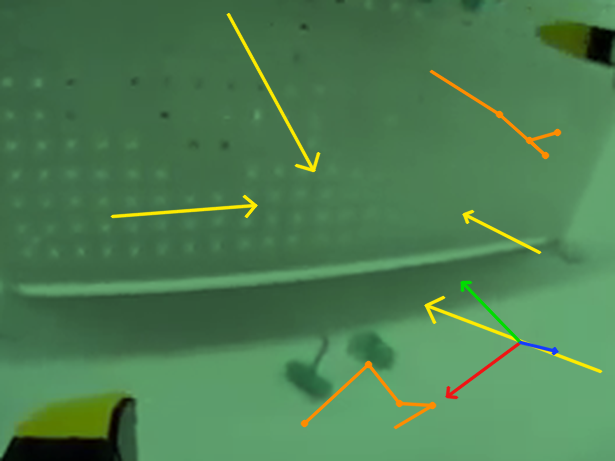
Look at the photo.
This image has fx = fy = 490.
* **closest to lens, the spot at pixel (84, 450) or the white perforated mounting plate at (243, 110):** the spot at pixel (84, 450)
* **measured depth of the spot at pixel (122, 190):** 16 inches
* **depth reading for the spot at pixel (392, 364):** 17 inches
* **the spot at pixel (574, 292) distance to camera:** 22 inches
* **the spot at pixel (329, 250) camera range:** 20 inches
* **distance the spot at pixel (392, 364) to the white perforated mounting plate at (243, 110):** 10 inches
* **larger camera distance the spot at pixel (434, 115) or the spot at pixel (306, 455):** the spot at pixel (434, 115)
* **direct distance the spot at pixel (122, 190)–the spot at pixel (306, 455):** 10 inches
